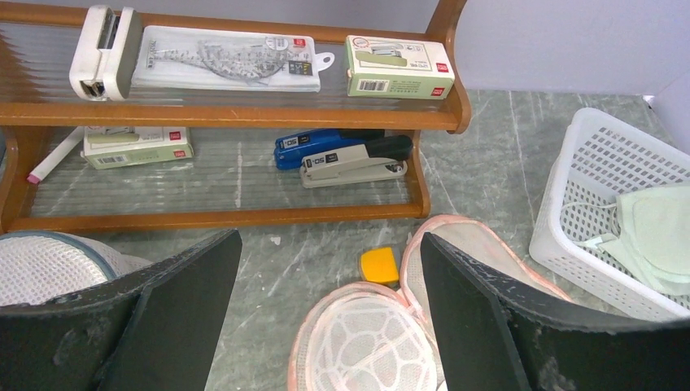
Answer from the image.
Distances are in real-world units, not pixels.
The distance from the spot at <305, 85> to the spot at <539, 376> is three hundred thirty-nine millimetres.
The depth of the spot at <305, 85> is three hundred fifty-eight millimetres.
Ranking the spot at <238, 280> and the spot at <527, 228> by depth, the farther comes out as the spot at <527, 228>.
